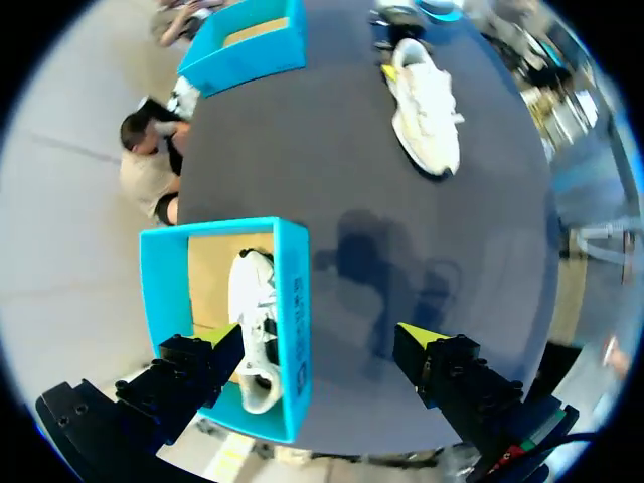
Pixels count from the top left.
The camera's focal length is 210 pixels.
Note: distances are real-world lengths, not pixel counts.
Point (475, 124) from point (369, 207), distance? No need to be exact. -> 0.33 meters.
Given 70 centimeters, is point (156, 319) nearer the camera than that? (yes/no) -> Yes.
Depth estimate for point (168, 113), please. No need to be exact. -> 0.97 meters.
